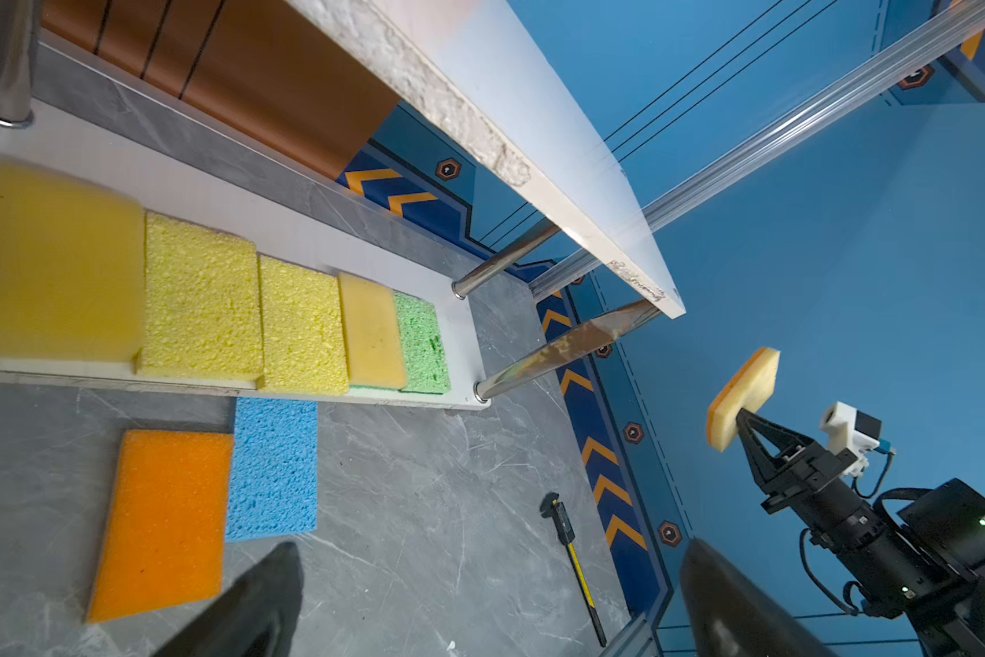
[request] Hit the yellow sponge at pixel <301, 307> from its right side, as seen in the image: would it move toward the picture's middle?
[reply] No
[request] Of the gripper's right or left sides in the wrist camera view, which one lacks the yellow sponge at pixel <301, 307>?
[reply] Right
